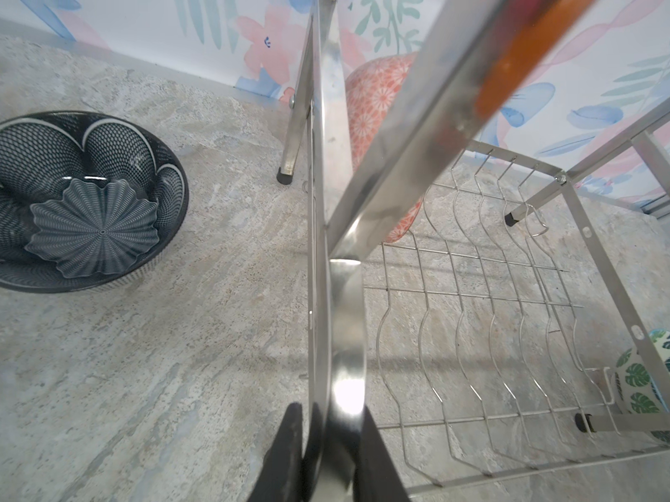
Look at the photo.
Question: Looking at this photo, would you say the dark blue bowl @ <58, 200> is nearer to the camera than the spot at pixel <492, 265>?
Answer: yes

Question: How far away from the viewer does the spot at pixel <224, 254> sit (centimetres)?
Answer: 23.5cm

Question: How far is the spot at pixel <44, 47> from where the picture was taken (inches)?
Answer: 10.3in

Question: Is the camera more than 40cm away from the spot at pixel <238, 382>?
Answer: no

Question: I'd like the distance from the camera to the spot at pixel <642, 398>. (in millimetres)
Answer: 274mm

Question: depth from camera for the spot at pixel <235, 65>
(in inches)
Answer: 12.9in

